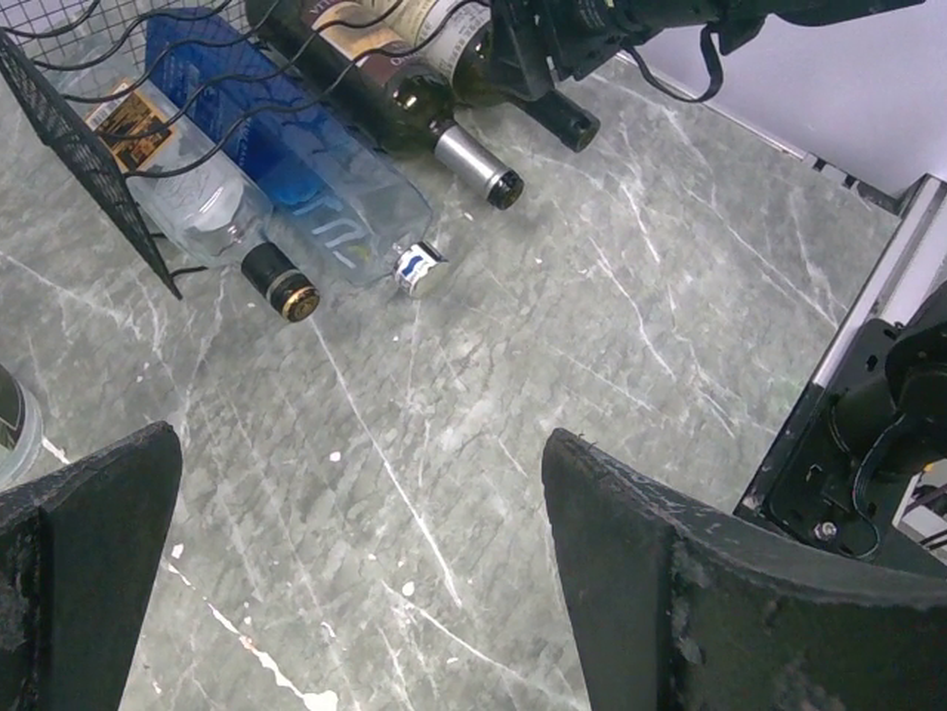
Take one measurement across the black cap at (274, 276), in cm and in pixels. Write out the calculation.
Real span ≈ 5.6 cm
Opposite edges: (250, 250), (309, 313)
Span in the image = √((309 − 250)² + (313 − 250)²) = 86 px
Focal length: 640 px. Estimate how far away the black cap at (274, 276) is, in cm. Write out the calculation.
Distance from the camera = focal length × real span / span in the image = 640 × 5.6 / 86 = 41.7 cm
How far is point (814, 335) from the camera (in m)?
0.485
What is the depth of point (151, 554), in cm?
12.9
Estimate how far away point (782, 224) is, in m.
0.535
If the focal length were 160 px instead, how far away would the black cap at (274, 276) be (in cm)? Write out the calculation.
Distance from the camera = focal length × real span / span in the image = 160 × 5.6 / 86 = 10.4 cm
